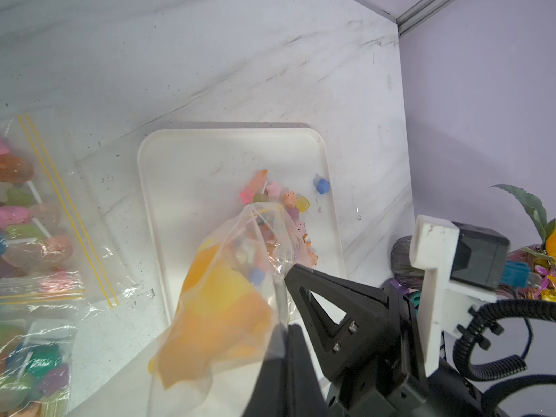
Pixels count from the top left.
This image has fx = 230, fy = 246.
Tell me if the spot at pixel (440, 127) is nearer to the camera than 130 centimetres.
yes
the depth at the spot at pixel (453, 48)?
49.4 centimetres
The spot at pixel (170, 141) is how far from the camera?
27.3 centimetres
